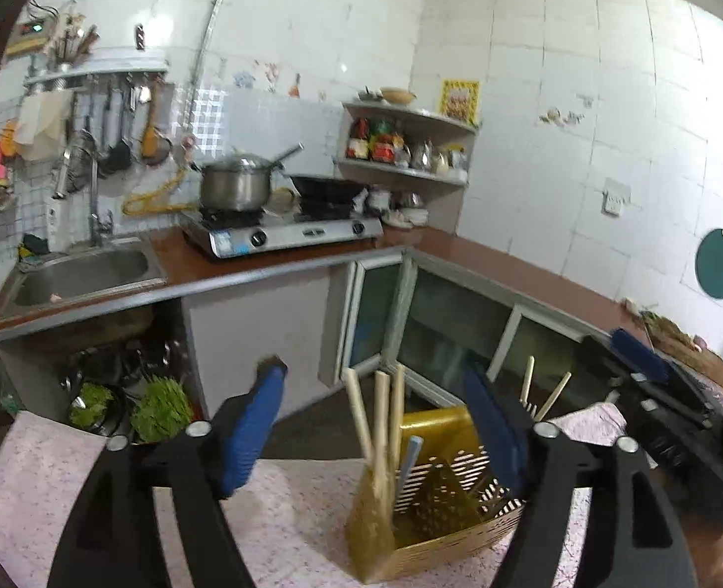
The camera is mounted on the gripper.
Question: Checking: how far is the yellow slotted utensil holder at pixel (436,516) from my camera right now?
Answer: About 22.6 cm.

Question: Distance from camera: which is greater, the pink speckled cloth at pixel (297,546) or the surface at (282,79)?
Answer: The surface at (282,79).

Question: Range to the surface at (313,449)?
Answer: About 108.7 cm.

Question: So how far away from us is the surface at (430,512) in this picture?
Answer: About 23.6 cm.

